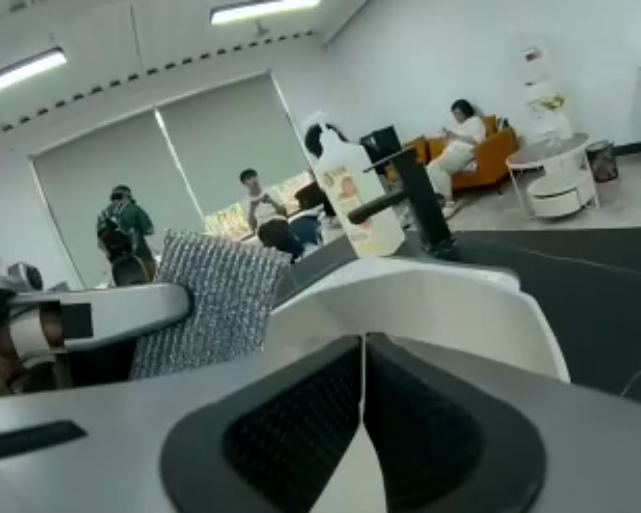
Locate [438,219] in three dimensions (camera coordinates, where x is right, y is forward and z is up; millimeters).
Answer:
(199, 504, 58)

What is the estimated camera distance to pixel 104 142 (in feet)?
11.28

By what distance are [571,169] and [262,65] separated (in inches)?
156.44

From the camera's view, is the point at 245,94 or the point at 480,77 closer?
the point at 480,77

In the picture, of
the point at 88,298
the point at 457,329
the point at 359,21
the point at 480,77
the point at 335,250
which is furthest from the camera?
the point at 359,21

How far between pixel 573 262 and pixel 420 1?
11.893ft

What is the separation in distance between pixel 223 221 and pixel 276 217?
1.14 meters

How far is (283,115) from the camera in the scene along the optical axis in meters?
4.16

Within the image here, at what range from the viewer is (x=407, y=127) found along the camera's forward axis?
3689mm

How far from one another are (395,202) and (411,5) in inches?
138.89

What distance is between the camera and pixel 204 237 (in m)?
0.22

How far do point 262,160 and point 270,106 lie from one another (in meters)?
0.79

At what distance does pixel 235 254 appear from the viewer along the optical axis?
0.709 feet

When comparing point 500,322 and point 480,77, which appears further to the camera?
point 480,77

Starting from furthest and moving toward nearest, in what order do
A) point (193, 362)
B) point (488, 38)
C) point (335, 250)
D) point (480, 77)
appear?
point (480, 77), point (488, 38), point (335, 250), point (193, 362)

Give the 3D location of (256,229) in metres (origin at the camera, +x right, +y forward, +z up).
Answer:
(-0.712, 3.485, 0.283)

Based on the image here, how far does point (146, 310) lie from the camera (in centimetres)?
18.0

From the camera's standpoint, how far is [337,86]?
168.38 inches

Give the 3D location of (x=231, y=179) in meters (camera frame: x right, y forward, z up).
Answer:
(-1.211, 4.090, 0.987)

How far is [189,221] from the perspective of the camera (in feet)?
13.19

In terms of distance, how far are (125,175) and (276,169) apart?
1.99 m

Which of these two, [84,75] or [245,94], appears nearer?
[84,75]

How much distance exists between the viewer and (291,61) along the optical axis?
396.7 centimetres
